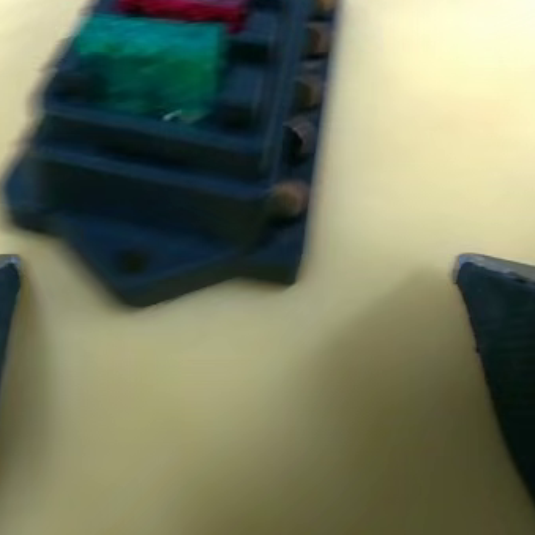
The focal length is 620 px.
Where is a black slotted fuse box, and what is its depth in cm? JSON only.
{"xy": [150, 194], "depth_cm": 10.1}
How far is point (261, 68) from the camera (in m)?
0.10
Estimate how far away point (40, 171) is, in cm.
9.6
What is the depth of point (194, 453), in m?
0.09
